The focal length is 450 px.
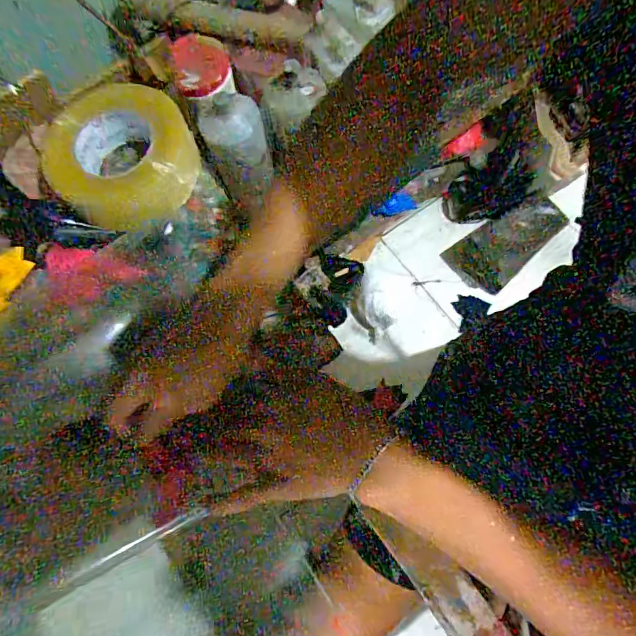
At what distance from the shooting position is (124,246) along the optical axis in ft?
1.447

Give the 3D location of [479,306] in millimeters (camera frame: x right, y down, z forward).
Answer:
(386, -26, 1086)

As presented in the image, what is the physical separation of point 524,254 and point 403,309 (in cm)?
30.8

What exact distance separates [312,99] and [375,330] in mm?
575

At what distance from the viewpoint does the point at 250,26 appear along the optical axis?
2.252 ft

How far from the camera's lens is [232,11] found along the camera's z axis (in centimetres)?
69.2

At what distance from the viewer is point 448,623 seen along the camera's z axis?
0.350 meters

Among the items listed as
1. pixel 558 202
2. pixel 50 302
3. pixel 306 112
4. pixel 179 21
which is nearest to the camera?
pixel 50 302

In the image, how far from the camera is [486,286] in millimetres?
1098

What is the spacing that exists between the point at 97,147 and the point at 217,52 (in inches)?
12.46

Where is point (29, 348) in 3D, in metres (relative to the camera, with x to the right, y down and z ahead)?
(-0.268, 0.029, 0.417)

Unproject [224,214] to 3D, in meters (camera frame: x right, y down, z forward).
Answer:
(-0.095, -0.106, 0.465)

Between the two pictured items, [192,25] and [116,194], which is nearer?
[116,194]

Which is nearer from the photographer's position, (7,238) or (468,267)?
(7,238)

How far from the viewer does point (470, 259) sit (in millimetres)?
1104

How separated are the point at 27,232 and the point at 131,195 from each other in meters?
0.113

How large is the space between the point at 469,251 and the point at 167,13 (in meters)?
0.784

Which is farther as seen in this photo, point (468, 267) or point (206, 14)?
point (468, 267)

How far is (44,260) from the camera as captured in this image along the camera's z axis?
0.449m

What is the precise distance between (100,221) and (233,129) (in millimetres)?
225

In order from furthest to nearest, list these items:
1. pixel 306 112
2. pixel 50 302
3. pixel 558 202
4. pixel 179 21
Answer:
pixel 558 202, pixel 179 21, pixel 306 112, pixel 50 302

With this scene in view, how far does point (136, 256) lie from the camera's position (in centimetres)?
44.1

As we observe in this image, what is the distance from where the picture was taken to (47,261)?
17.60 inches
